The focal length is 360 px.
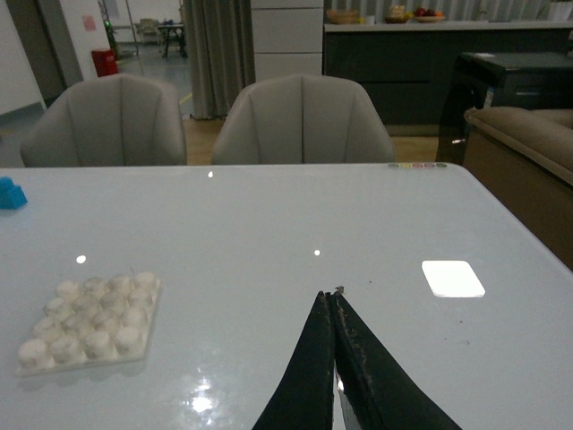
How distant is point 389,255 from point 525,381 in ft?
0.77

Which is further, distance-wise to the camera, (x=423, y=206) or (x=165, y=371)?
(x=423, y=206)

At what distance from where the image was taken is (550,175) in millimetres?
1166

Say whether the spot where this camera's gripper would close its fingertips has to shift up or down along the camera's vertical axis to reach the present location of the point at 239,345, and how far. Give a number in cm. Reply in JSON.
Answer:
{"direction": "down", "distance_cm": 12.1}

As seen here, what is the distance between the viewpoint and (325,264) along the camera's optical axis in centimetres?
53.7

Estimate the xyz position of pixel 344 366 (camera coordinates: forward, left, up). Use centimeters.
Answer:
(7.9, -1.3, -3.3)

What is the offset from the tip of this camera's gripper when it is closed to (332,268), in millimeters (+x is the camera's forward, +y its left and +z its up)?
(428, -60, -50)

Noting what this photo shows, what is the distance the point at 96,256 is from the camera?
0.55 m

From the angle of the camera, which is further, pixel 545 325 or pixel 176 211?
pixel 176 211

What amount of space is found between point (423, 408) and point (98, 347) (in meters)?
0.40

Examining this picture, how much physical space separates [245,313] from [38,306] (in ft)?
0.88

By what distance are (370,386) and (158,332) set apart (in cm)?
40.7

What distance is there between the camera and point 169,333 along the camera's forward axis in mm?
420

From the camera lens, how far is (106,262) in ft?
1.77

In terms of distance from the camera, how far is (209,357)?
39.1 cm

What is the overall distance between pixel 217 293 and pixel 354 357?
0.43 metres

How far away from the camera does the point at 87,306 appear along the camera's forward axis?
419 millimetres

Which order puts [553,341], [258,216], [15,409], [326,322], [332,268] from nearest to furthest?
[326,322]
[15,409]
[553,341]
[332,268]
[258,216]

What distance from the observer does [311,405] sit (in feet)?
0.20

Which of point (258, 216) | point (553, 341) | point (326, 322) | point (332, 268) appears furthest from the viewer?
point (258, 216)

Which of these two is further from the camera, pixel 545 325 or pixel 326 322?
pixel 545 325

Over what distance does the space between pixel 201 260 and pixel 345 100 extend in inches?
24.07

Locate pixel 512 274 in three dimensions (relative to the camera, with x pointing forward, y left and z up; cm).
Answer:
(51.1, -32.6, -8.0)

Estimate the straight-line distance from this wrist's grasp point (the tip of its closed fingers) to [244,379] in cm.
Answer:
30.8

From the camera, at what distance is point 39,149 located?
933 millimetres

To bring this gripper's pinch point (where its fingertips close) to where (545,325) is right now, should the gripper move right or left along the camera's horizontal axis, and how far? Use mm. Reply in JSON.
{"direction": "right", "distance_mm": 306}

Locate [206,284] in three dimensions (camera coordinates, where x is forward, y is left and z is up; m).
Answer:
(0.496, 0.112, -0.090)
